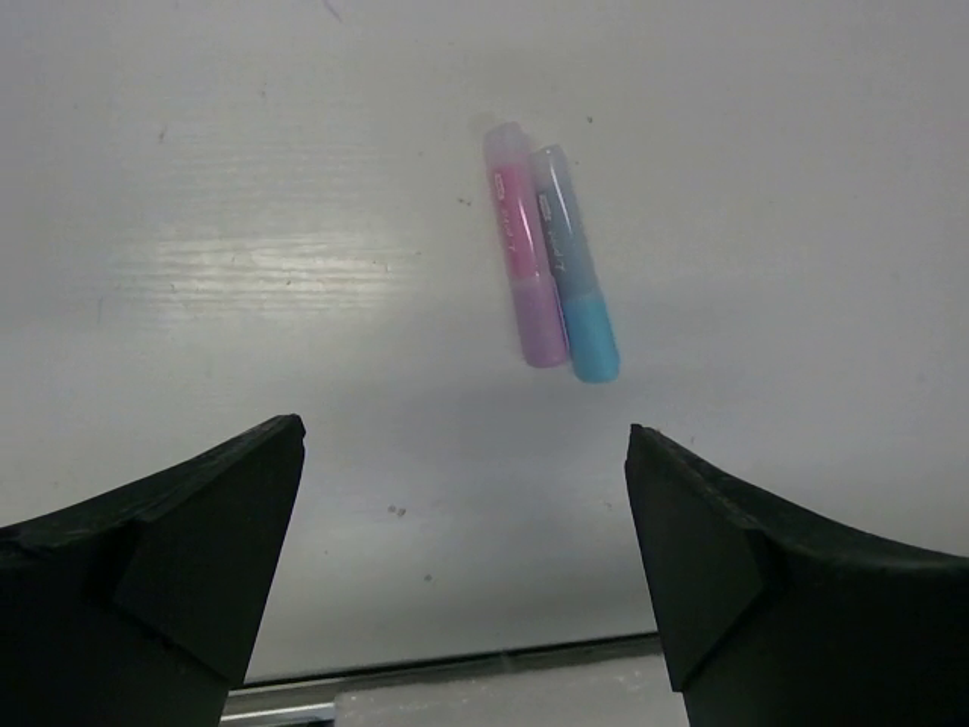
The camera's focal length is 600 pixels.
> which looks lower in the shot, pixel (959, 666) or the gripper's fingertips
Pixel (959, 666)
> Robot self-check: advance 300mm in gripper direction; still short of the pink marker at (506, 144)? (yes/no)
No
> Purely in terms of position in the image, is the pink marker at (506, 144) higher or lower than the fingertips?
Higher
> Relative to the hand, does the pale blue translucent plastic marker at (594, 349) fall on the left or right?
Right
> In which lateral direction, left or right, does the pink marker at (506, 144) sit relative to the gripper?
Right
